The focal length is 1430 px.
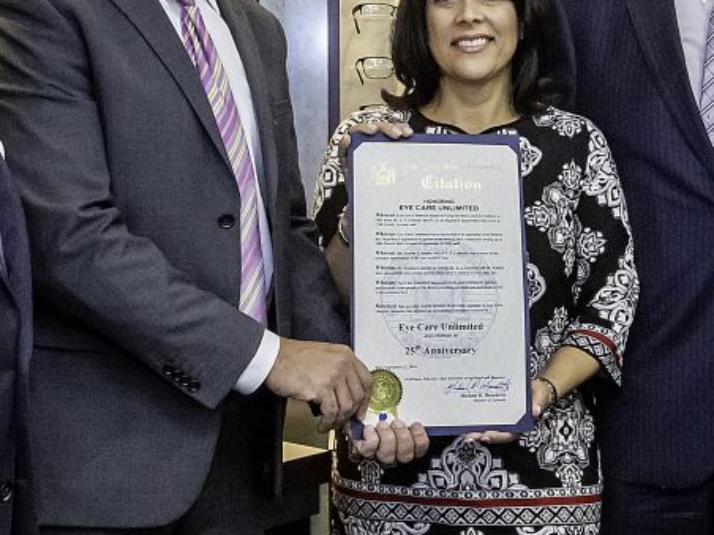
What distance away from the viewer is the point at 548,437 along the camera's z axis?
2.72 metres

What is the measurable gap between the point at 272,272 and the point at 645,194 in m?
0.80

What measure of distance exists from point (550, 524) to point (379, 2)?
2.51m

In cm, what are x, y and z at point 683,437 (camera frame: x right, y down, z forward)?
(66, 34, 284)

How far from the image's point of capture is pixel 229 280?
8.32ft

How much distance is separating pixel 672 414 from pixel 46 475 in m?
1.22

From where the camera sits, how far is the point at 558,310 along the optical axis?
277 cm

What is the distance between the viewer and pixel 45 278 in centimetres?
243

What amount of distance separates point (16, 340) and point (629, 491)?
4.54 feet

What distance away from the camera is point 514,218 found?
2578 millimetres

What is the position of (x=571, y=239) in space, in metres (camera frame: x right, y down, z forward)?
(0.42, -0.06, 2.76)

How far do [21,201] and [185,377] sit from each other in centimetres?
41

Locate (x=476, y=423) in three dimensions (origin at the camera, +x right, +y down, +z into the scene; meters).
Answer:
(0.21, 0.28, 2.53)

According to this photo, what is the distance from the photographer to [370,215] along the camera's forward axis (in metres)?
2.56

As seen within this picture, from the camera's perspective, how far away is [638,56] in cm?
293

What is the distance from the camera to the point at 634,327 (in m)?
2.90

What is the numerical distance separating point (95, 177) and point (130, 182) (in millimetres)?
69

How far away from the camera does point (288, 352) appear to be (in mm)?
2500
